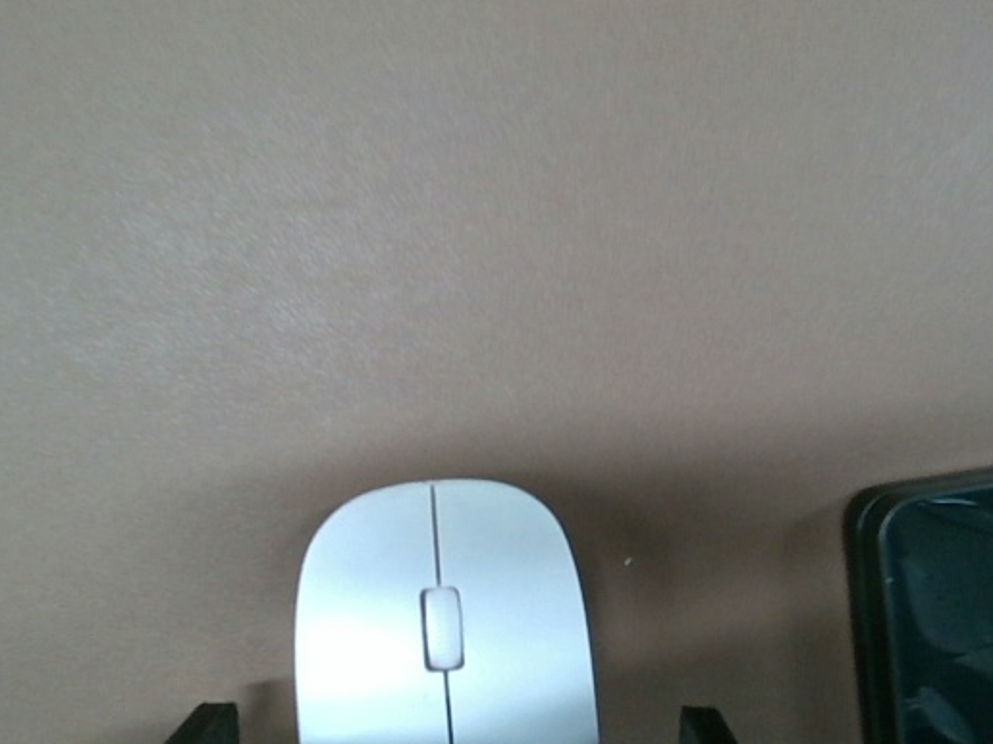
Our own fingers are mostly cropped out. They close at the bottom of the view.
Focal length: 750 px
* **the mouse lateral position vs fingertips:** 0.1 cm to the left.
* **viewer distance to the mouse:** 14.4 cm.
